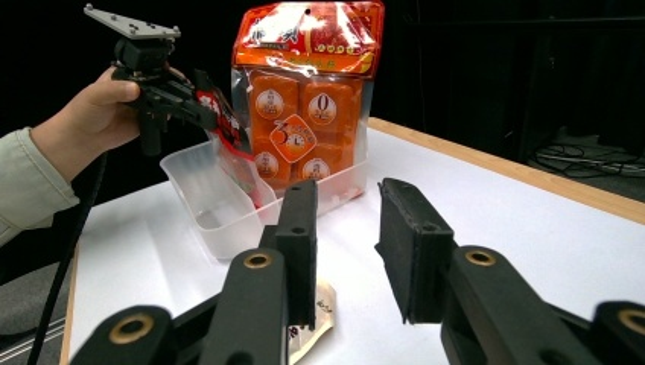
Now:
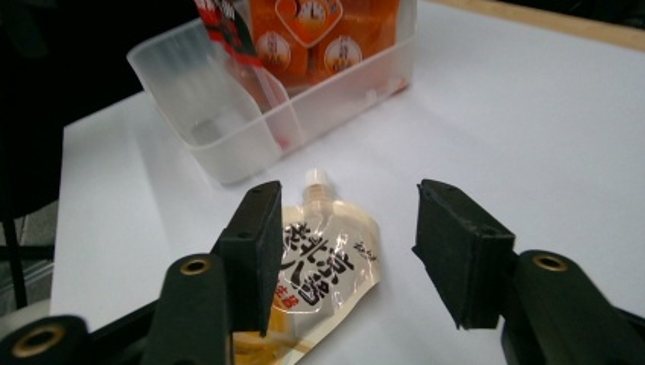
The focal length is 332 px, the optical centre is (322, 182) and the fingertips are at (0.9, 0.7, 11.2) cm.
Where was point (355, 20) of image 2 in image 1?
[325, 148]
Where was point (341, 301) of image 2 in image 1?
[305, 341]
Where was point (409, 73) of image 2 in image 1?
[364, 184]
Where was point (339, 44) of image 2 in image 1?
[313, 163]
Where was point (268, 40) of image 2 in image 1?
[263, 157]
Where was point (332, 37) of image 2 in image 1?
[308, 158]
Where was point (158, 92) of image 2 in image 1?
[180, 187]
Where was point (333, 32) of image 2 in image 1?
[310, 155]
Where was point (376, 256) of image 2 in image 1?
[332, 309]
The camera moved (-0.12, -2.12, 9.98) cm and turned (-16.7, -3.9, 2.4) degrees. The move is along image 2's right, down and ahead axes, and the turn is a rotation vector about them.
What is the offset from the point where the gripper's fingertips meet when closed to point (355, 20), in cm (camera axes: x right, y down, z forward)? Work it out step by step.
Match in image 1: (325, 148)
Lens distortion: small
Without the rotation = (325, 148) rotated by (16.7, 3.9, -2.4) degrees = (345, 43)
Parallax in y = 43 - 20 = 23 px
Pixels from centre = 43 - 182 = -139 px
Depth = (focal length * move down - pixels from centre * move ahead) / parallax = (332 * (-2.12) - (-139) * 9.98) / 23 = (-703.84 - (-1387.22)) / 23 = 683.38 / 23 = 29.7 cm
Right of the camera ≈ 3.0 cm
Down from the camera ≈ -14.7 cm
From the fingertips = (right, down, depth) - fingertips = (3.0, -14.7, 29.7) - (0.9, 0.7, 11.2) = (2.1, -15.4, 18.5) cm
Between the fingers? no
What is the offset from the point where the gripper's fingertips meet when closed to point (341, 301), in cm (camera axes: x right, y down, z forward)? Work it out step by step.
Match in image 1: (305, 341)
Lens distortion: small
Without the rotation = (305, 341) rotated by (16.7, 3.9, -2.4) degrees = (332, 234)
Parallax in y = 234 - 301 = -67 px
Pixels from centre = 234 - 182 = 52 px
Depth = (focal length * move down - pixels from centre * move ahead) / parallax = (332 * (-2.12) - 52 * 9.98) / (-67) = (-703.84 - 518.96) / (-67) = -1222.8 / (-67) = 18.3 cm
Right of the camera = (x - centre x) * depth / focal length = (341 - 322) * 18.3 / 332 = 1.0 cm
Down from the camera = (y - centre y) * depth / focal length = (301 - 182) * 18.3 / 332 = 6.6 cm
From the fingertips = (right, down, depth) - fingertips = (1.0, 6.6, 18.3) - (0.9, 0.7, 11.2) = (0.1, 5.9, 7.1) cm
Between the fingers? no
